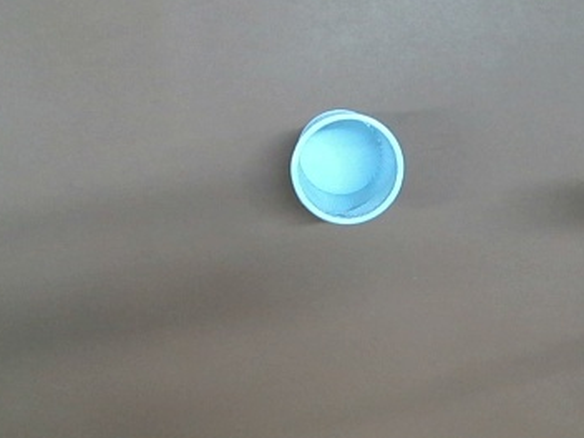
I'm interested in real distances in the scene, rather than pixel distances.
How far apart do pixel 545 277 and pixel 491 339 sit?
8.0 centimetres

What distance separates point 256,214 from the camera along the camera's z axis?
2.022 feet

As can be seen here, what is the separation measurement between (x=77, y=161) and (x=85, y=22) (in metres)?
0.128

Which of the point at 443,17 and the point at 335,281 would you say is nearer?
the point at 443,17

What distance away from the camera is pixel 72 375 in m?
0.654

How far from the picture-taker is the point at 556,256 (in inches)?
24.37

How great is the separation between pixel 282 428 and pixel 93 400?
19.7 cm

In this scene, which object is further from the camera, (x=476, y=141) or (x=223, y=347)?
(x=223, y=347)

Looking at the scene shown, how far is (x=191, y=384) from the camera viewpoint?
2.142 feet

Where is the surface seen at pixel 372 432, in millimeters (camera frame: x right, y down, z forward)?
(83, 221, 660)

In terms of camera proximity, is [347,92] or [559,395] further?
[559,395]

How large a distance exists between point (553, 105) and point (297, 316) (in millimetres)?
314

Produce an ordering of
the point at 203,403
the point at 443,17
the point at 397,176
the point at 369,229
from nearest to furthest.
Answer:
the point at 397,176 → the point at 443,17 → the point at 369,229 → the point at 203,403

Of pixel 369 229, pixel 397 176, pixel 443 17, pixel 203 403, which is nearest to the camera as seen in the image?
pixel 397 176

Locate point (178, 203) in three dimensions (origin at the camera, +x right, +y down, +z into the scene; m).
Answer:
(-0.108, -0.015, 0.616)

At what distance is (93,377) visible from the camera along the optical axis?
654 millimetres

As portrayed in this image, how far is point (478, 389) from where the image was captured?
2.127 ft

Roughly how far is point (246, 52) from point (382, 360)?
1.076 ft

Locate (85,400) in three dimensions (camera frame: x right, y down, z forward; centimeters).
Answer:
(-21.2, 18.7, 65.9)

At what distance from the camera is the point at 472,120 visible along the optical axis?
59.5 centimetres

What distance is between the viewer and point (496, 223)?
61.4 centimetres

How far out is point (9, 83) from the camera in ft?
1.956

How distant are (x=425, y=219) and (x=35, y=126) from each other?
37.8 centimetres
